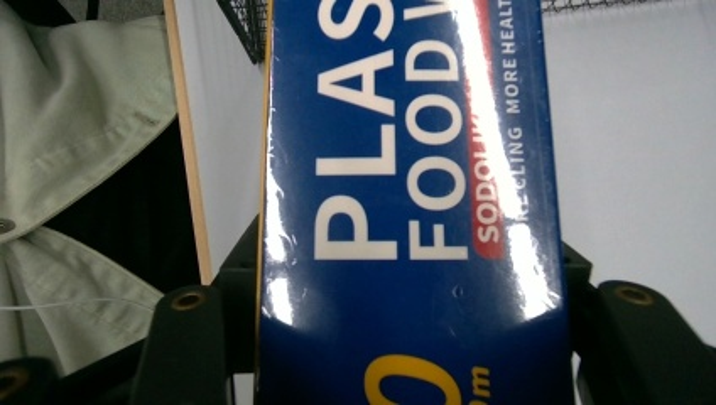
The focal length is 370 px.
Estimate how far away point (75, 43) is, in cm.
32.1
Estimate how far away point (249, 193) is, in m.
0.266
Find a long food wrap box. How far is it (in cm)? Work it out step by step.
Pixel: (414, 309)
Edges: (264, 202), (556, 202)
Apparent size = 556 − 264 = 292 px
Actual size ≈ 5.9 cm
Depth = focal length × actual size / apparent size = 370 × 5.9 / 292 = 7.5 cm
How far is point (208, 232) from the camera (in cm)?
26.6
